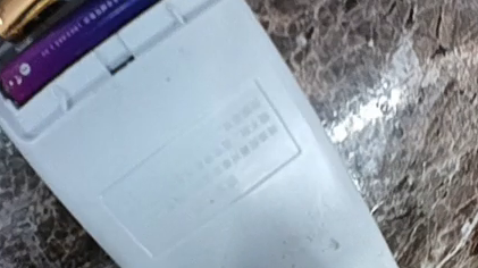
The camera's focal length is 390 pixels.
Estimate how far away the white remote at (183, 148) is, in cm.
7.8
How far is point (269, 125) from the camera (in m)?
0.077
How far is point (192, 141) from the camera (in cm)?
7.5
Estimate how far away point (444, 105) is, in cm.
10.3
